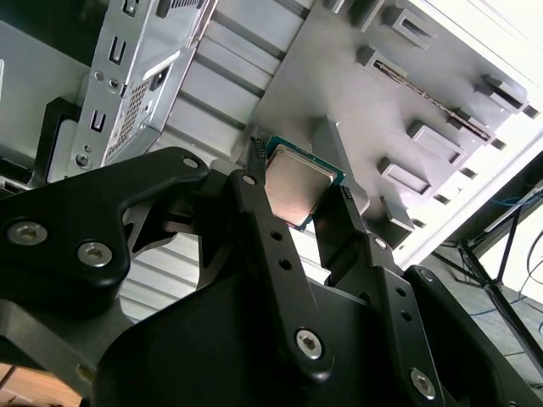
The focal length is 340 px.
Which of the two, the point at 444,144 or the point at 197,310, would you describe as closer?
the point at 197,310

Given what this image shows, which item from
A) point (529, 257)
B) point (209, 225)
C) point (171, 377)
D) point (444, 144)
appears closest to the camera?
point (171, 377)

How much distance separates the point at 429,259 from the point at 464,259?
23.0 centimetres

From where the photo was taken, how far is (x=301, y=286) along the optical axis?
0.076 m

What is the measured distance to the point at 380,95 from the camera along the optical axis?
0.318m

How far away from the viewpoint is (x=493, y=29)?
0.942ft

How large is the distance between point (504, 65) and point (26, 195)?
37.3cm

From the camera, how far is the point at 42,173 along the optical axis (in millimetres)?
186

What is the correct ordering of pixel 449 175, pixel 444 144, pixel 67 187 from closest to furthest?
pixel 67 187 < pixel 444 144 < pixel 449 175

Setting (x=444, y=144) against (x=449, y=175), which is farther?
(x=449, y=175)

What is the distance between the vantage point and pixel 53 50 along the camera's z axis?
0.533 feet

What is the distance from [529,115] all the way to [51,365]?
41.7 cm

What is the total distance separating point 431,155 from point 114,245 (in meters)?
0.347

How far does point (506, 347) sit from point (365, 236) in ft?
7.840

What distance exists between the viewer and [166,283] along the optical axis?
18.56 inches

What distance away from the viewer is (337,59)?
0.302m

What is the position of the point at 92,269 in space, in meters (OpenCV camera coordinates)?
(-0.033, 0.013, 0.062)

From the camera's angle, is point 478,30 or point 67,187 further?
point 478,30

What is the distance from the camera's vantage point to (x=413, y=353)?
0.244 ft

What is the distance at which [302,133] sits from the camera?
34.1 cm

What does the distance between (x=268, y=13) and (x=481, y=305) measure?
1.936 metres

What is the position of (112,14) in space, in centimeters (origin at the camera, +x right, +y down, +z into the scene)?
(-6.7, -7.9, 14.0)

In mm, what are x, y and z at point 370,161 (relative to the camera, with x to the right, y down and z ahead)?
(105, -42, 355)
